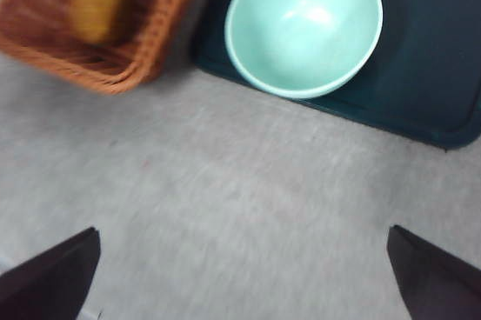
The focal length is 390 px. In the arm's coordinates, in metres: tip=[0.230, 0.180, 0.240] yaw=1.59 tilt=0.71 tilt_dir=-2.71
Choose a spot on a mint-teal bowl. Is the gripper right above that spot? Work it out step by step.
Mint-teal bowl: pixel (304, 19)
Spot straight below the gripper: (328, 249)
Gap right in the picture ≈ -0.008 m
Gap up in the picture ≈ 0.200 m
Picture right, in the arm's axes = (cos(yaw), sin(yaw)) = (cos(1.59), sin(1.59)) = (-0.019, 1.000)
Picture up, in the arm's axes = (-sin(yaw), cos(yaw)) = (-1.000, -0.019)
Move = gap right × picture right + gap up × picture up = -0.008 × (-0.019, 1.000) + 0.200 × (-1.000, -0.019) = (-0.200, -0.012) m
Target = tip + move = (0.230, 0.180) + (-0.200, -0.012) = (0.030, 0.168) m
Distance to move = √((-0.200)² + (-0.012)²) = 0.200 m
Lined up (within 0.02 m)? 0.200 ≥ 0.02, so no
